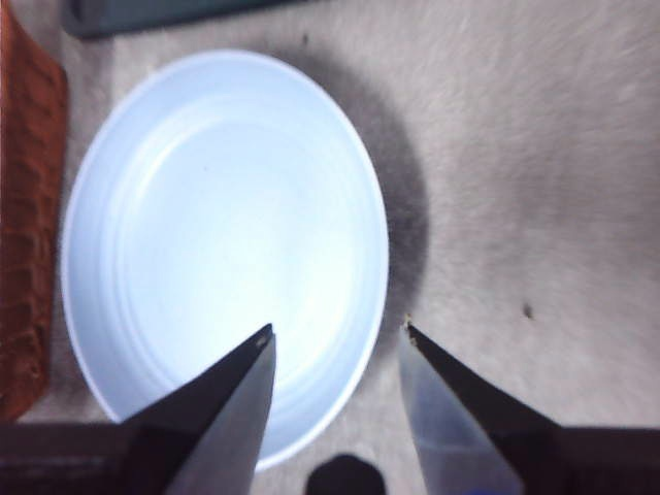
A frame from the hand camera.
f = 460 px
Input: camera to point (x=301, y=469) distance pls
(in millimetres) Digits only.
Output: 216
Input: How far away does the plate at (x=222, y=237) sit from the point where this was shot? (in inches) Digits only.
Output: 9.6
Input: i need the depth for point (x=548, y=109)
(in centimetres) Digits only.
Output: 17.4
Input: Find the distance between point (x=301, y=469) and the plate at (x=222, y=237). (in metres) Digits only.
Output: 0.120
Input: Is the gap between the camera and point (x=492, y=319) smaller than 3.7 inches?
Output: No
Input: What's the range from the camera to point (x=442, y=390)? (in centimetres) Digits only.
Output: 9.6
